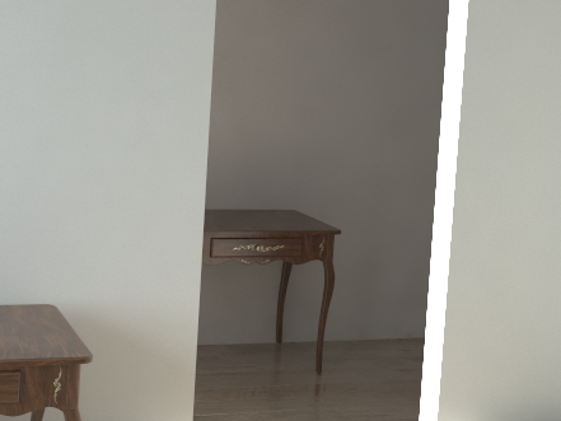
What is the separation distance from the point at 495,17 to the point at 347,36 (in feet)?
5.38

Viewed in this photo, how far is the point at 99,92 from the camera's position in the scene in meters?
3.43

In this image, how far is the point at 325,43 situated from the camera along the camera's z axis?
17.9ft

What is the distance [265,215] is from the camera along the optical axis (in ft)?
17.4

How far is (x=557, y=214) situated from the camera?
4.14 m

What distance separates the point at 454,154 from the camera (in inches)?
156

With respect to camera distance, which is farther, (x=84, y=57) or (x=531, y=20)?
(x=531, y=20)

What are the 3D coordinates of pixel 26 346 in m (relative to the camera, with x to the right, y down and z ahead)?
(-0.66, 0.36, 2.94)

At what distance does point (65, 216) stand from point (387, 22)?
2591 mm

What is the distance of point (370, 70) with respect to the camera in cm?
557

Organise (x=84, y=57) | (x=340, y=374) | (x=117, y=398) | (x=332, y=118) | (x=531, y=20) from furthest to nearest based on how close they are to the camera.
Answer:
(x=332, y=118), (x=340, y=374), (x=531, y=20), (x=117, y=398), (x=84, y=57)

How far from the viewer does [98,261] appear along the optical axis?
3519 millimetres

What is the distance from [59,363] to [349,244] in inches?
117

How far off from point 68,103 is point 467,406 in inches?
70.8

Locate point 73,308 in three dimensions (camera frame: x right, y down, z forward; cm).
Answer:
(-65, 31, 352)

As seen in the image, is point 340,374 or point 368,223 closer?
point 340,374

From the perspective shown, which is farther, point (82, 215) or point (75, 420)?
point (82, 215)

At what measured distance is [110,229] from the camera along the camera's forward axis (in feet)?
11.5

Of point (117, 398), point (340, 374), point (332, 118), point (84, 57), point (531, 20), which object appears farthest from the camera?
point (332, 118)

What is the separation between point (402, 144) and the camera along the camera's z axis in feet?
18.7

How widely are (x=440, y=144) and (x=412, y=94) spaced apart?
5.50ft

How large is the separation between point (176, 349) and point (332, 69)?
2219 mm

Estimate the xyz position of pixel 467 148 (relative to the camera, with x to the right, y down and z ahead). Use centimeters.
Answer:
(64, -22, 395)
